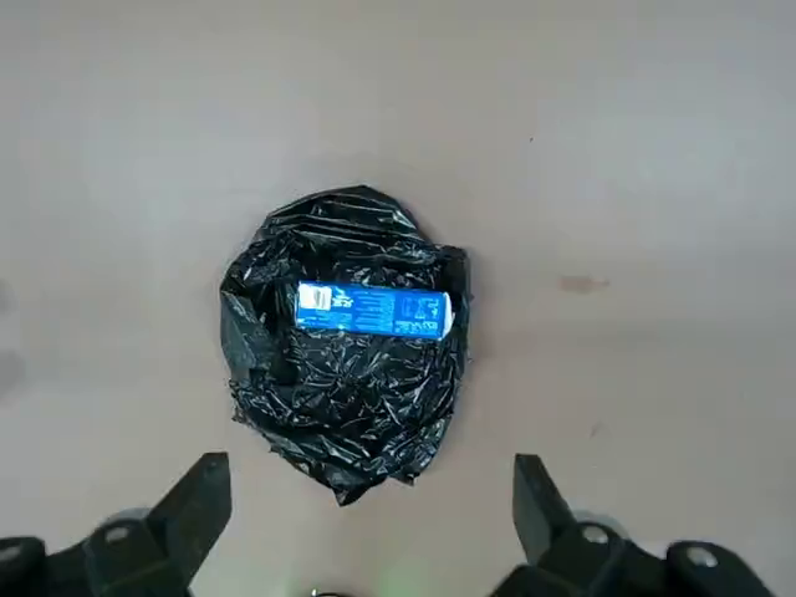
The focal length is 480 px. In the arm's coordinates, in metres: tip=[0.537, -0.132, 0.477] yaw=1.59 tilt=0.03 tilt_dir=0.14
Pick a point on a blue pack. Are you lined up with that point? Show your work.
Blue pack: at (350, 307)
Where the gripper would land: (398, 294)
Offset right in the image ~ -0.056 m
Offset up in the image ~ -0.015 m
Image right, in the arm's axes = (cos(yaw), sin(yaw)) = (cos(1.59), sin(1.59)) = (-0.019, 1.000)
Image up, in the arm's axes = (-sin(yaw), cos(yaw)) = (-1.000, -0.019)
Move = offset right * image right + offset up * image up = -0.056 * (-0.019, 1.000) + (-0.015) * (-1.000, -0.019) = (0.016, -0.056) m
New position = tip + move = (0.537, -0.132) + (0.016, -0.056) = (0.553, -0.188) m
Length of the move = sqrt(0.016**2 + (-0.056)**2) = 0.058 m
Lined up (within 0.02 m)? 0.058 >= 0.02, so no
